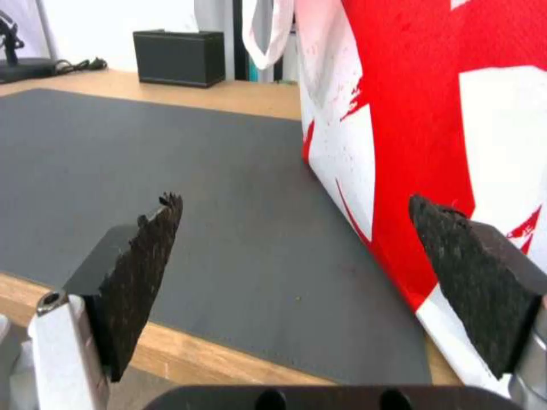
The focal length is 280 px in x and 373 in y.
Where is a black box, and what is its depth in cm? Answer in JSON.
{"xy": [183, 58], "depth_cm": 69.9}
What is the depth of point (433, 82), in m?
0.150
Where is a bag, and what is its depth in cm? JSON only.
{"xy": [424, 93], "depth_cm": 15.6}
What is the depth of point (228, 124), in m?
0.512
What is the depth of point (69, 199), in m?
0.317
